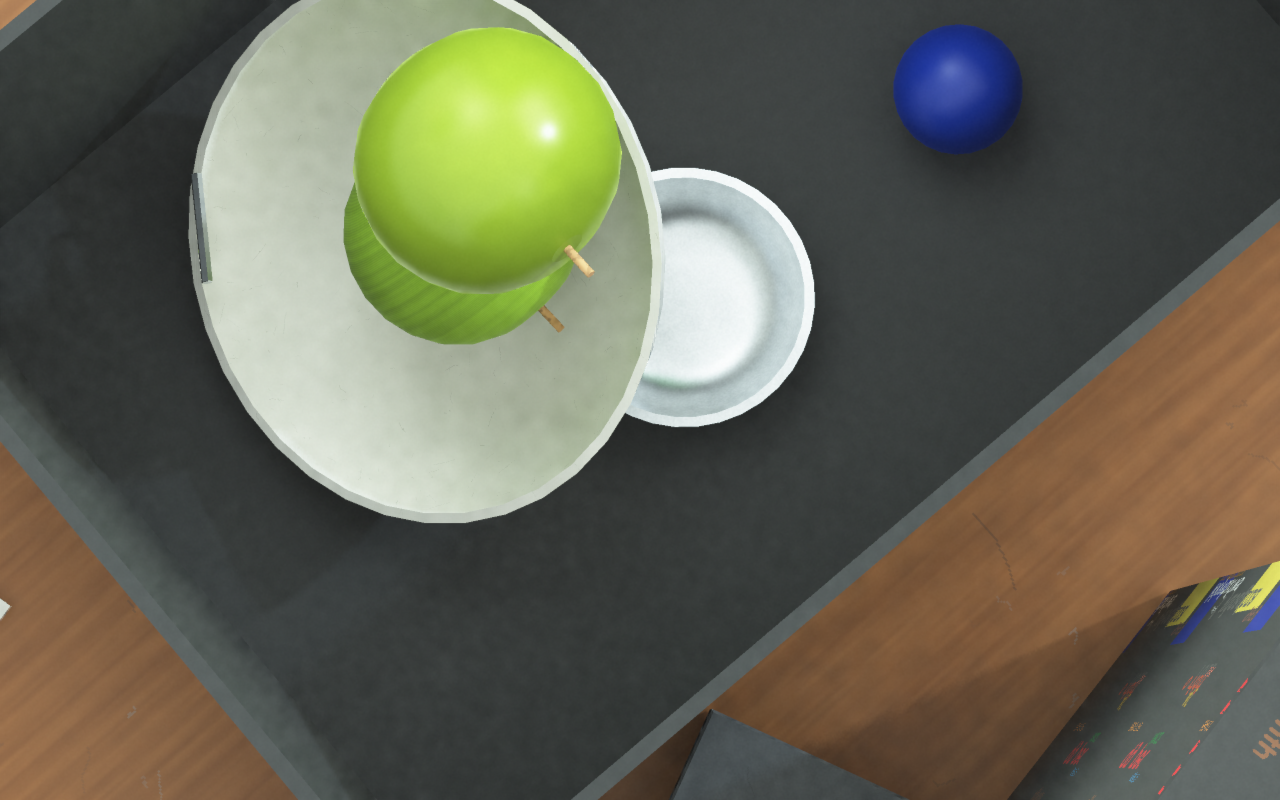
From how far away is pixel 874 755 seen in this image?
1.13m

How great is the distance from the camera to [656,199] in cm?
104.6

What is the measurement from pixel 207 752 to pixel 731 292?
21.6 cm

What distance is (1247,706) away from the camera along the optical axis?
0.83 meters

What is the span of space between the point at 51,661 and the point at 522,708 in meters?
0.15

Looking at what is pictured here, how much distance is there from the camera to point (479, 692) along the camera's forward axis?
1129 mm

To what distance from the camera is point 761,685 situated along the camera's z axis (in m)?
1.13

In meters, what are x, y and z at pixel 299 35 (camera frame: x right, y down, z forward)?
(-0.102, -0.109, 1.097)

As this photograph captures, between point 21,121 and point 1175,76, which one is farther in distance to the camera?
point 1175,76

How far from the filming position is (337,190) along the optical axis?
1134 millimetres

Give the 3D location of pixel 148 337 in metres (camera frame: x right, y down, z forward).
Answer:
(-0.153, -0.019, 1.139)

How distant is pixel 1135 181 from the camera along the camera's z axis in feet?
3.75

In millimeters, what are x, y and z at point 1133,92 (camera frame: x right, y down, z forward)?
(155, -96, 1145)

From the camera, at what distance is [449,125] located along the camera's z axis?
0.97 meters

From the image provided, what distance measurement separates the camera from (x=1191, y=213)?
3.746 ft

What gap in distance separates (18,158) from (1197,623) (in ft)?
1.22

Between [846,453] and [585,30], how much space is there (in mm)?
156

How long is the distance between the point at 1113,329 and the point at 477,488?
0.21 m

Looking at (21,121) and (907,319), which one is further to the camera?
(907,319)

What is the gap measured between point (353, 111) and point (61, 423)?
13.2 centimetres
